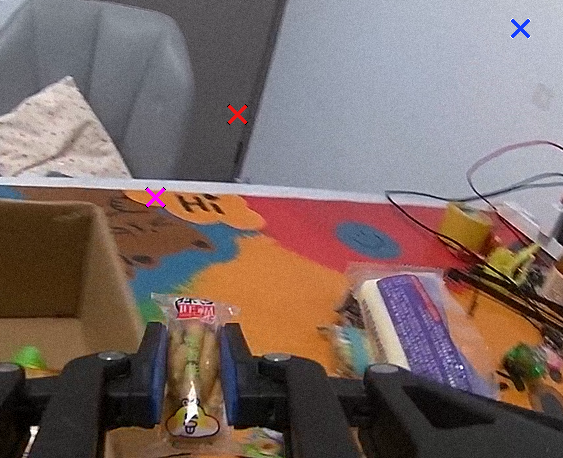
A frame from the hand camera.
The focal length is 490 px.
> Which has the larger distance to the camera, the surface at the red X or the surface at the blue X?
surface at the red X
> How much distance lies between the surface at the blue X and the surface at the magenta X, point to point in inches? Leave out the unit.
38.3
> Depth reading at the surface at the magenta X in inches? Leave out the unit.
22.3
